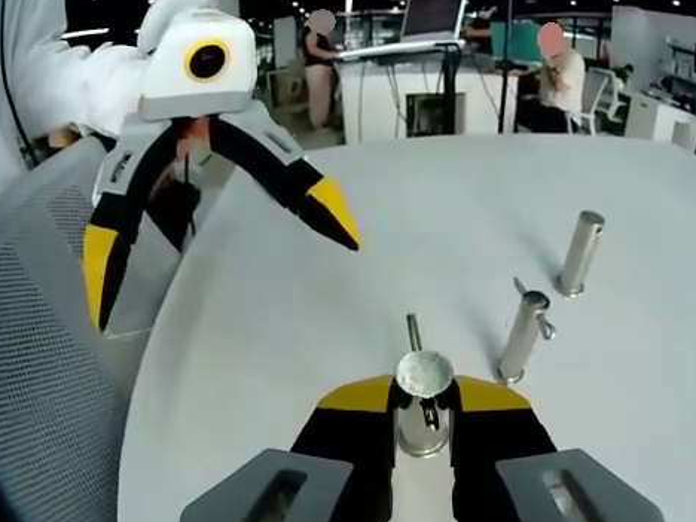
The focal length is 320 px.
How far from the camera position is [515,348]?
135 mm

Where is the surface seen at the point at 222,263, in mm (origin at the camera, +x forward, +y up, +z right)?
(281, -4, -118)

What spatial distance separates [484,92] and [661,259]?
1.91m

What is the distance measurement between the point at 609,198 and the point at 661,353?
249 mm

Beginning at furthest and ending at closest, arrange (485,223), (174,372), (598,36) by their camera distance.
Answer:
1. (598,36)
2. (485,223)
3. (174,372)

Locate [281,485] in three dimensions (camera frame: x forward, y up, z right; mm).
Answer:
(54, -47, -16)

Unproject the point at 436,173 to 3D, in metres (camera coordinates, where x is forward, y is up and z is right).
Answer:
(0.384, 0.113, 0.112)

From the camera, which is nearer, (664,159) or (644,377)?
(644,377)

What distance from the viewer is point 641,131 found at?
1.89m

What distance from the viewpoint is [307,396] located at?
0.17 meters

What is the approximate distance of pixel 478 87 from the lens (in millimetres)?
1663

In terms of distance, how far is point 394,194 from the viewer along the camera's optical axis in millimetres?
348

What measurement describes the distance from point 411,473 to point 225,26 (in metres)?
0.25

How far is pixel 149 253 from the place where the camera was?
0.894 ft

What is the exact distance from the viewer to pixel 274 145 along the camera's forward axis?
194 mm

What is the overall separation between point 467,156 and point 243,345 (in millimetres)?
393

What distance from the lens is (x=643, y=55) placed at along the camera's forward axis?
246.4 cm

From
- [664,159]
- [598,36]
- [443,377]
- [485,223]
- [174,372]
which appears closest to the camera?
[443,377]

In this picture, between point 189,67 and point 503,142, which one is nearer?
point 189,67

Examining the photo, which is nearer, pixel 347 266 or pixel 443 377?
pixel 443 377

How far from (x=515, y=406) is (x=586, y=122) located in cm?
250.4

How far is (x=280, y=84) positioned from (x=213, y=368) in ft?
16.17

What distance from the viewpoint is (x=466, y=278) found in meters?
0.23
